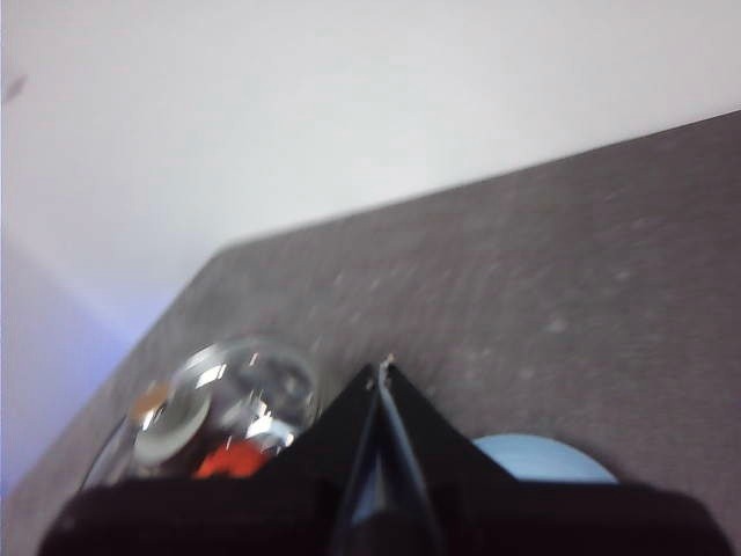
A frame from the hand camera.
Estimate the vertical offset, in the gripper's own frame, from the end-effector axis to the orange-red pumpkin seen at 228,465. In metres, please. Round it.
Down: 0.23 m.

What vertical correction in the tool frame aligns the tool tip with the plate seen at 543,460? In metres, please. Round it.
Down: 0.21 m.

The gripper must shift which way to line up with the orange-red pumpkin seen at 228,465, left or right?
Left.

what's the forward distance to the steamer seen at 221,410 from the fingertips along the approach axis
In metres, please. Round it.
About 0.32 m.

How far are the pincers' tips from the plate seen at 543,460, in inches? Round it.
About 13 in.

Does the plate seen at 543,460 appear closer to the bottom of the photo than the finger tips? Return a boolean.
True.

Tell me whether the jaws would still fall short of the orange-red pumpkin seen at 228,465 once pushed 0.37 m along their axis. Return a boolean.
False

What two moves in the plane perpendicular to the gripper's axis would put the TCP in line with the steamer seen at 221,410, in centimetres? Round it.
Left: 16 cm, then down: 24 cm.

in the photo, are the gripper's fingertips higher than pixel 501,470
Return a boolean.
True.

